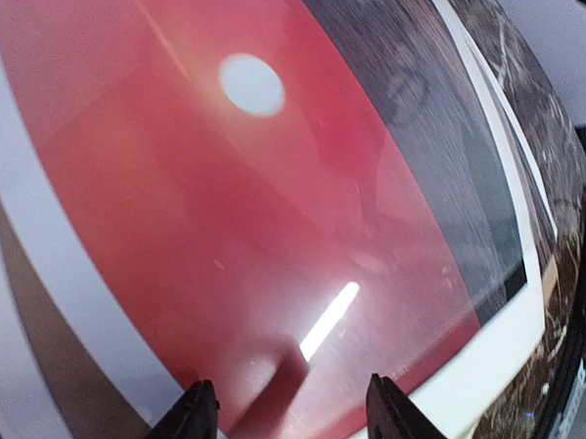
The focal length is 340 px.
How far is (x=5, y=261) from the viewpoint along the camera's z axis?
0.076 metres

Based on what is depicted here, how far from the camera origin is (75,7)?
0.089 metres

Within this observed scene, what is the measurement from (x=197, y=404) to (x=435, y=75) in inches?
7.81

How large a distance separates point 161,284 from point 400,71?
151 mm

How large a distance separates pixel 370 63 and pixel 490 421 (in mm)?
230

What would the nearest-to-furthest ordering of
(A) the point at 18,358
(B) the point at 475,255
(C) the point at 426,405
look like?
1. (A) the point at 18,358
2. (C) the point at 426,405
3. (B) the point at 475,255

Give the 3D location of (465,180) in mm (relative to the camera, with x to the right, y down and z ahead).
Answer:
(96, -22, 170)

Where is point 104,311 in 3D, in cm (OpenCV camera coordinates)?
(-5.6, 2.8, 8.7)

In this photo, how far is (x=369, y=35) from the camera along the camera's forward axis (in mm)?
153

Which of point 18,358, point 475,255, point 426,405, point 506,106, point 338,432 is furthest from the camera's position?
point 506,106

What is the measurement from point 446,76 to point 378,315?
0.150 meters

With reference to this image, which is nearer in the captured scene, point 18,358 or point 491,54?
point 18,358

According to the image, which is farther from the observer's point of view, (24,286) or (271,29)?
(271,29)

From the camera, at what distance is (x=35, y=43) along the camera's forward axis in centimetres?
8.2

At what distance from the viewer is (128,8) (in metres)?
0.099

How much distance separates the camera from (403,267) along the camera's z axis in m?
0.138

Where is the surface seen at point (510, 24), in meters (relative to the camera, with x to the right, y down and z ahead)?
(0.246, -0.217, 0.278)

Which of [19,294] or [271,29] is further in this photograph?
[271,29]

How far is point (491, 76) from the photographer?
8.60 inches

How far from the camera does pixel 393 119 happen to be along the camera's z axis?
14.9 cm

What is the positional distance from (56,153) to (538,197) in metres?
0.302

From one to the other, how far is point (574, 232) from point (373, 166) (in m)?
0.298

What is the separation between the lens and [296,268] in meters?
0.116
